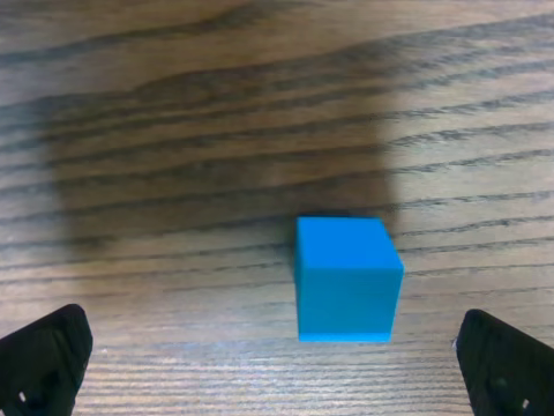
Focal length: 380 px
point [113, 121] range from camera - 10.2 cm
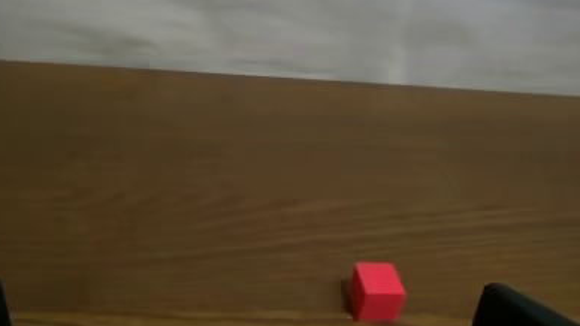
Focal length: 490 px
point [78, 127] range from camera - 46.8 cm
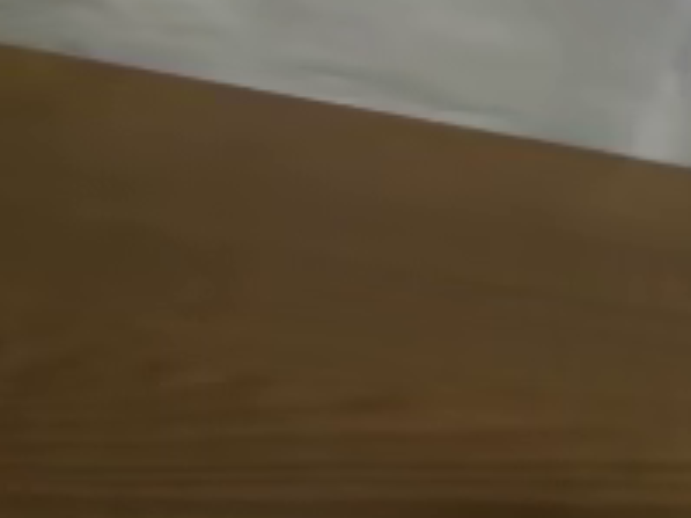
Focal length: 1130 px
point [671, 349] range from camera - 50.4 cm
